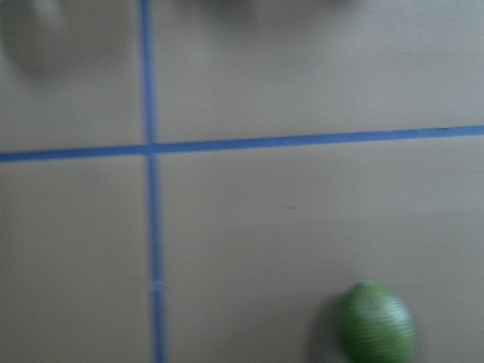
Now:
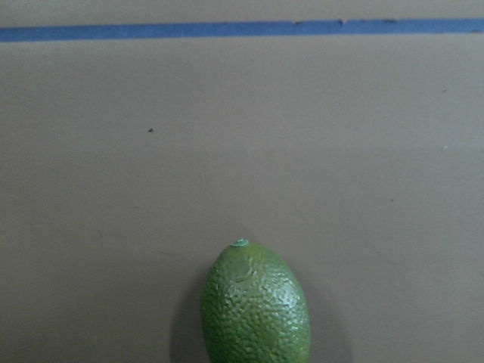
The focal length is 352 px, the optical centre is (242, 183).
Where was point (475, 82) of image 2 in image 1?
out of view
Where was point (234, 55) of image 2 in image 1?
[346, 157]
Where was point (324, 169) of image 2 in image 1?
[403, 230]
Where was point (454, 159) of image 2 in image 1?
out of view
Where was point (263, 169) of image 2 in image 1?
[365, 231]
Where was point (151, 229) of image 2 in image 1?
[291, 274]
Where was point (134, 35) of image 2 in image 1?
[280, 144]
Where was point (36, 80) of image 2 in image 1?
[212, 175]
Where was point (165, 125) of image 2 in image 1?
[300, 204]
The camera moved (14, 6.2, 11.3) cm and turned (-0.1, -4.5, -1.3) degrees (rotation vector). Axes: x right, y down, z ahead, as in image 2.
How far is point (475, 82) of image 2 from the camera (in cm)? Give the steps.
Same point in image 1: out of view, so can't triangulate
Depth ≈ 23.6 cm
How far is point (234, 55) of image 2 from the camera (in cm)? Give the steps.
Same point in image 1: (346, 157)
Lens distortion: small
With the camera's turn undone = (346, 157) rotated by (0.1, 4.5, 1.3) degrees = (377, 158)
Parallax in x = 377 - 234 = 143 px
Pixels from centre = 377 - 242 = 135 px
Depth = (focal length × move right - pixels from centre × move ahead) / parallax = (352 × 14 - 135 × 11.3) / 143 = (4928 - 1525.5) / 143 = 3402.5 / 143 = 23.8 cm
